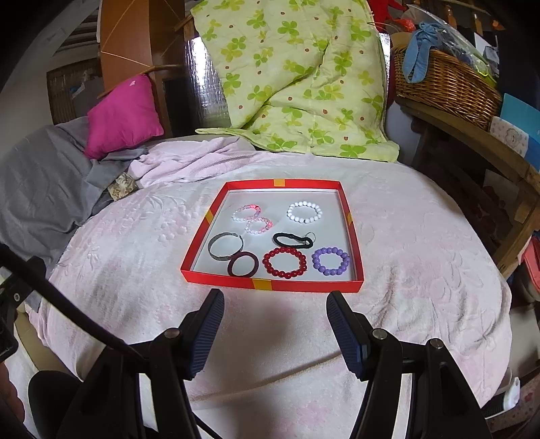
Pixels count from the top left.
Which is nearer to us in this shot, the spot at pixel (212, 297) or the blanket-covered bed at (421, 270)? the spot at pixel (212, 297)
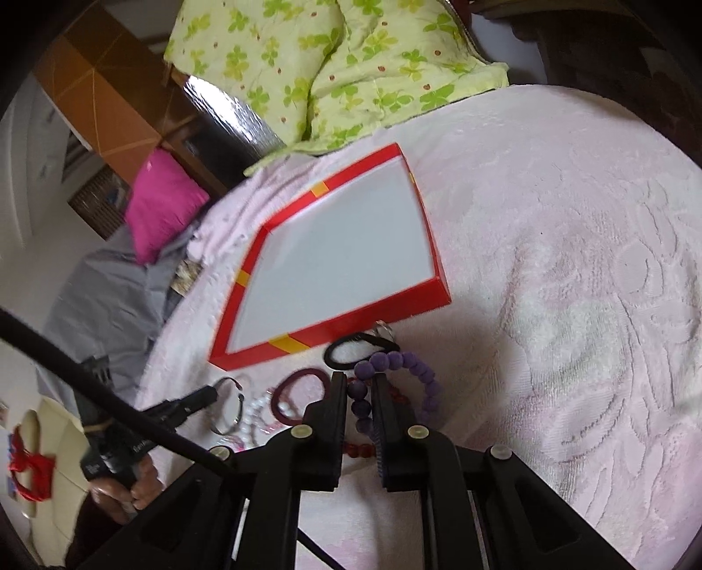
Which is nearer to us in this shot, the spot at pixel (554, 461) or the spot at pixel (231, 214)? the spot at pixel (554, 461)
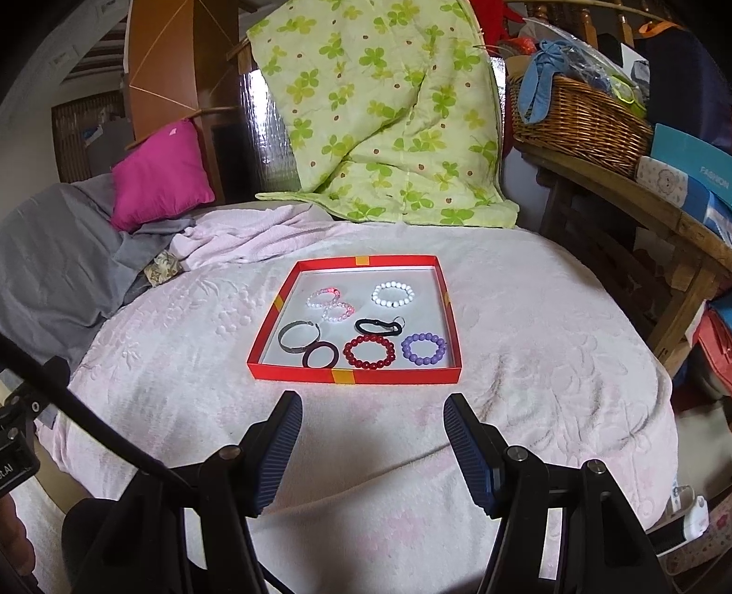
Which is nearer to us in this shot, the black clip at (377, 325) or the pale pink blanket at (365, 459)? the pale pink blanket
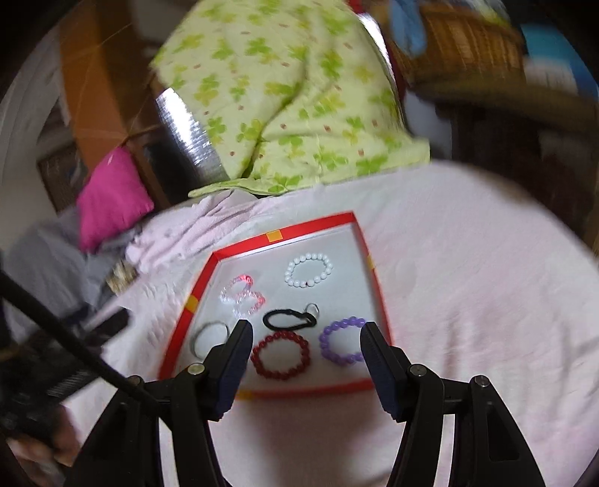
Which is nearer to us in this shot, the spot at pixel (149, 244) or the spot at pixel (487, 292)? the spot at pixel (487, 292)
